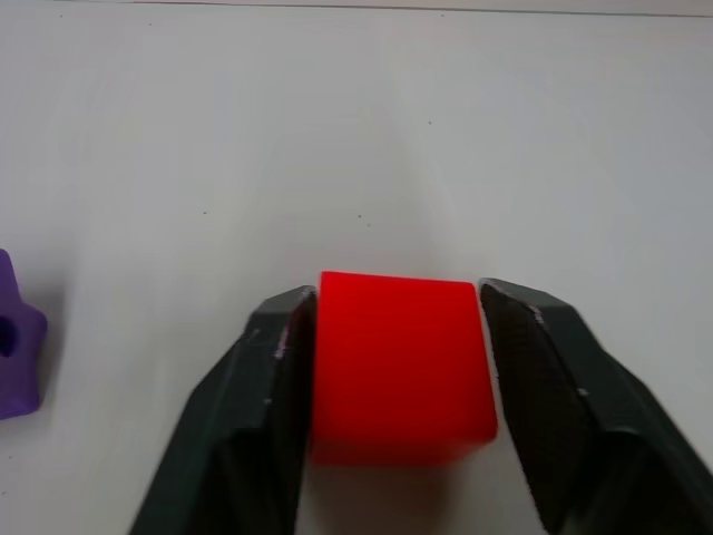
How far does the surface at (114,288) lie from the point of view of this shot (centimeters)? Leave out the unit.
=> 11.3
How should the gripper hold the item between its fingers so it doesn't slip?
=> It should press evenly on two opposite sides of the red block and keep a steady grip while lifting.
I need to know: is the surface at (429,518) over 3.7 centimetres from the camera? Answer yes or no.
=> yes
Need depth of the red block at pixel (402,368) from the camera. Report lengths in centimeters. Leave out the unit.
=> 8.1
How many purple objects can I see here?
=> There is one purple object, partly in view at the left edge.
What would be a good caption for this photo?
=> A gripper closes in on a bright red block above a pale surface.
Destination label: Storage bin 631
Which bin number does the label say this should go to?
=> The label says it should go to storage bin 631.
